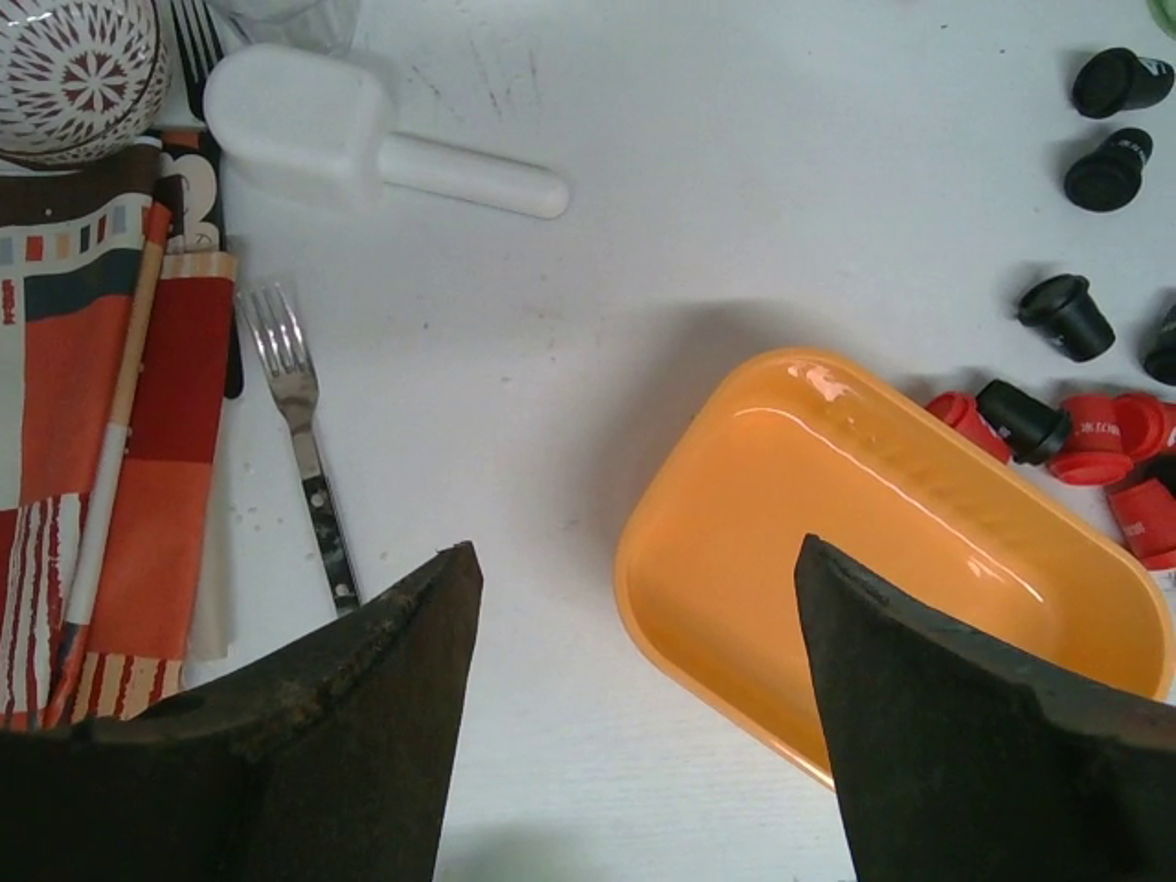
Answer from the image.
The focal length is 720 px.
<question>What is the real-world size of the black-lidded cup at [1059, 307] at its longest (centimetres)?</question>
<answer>4.9 centimetres</answer>
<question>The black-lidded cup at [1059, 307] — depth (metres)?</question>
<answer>0.378 metres</answer>
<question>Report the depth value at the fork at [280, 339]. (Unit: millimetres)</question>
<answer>375 millimetres</answer>
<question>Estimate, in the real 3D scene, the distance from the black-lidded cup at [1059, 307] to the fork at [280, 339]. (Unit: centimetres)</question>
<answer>41.1 centimetres</answer>
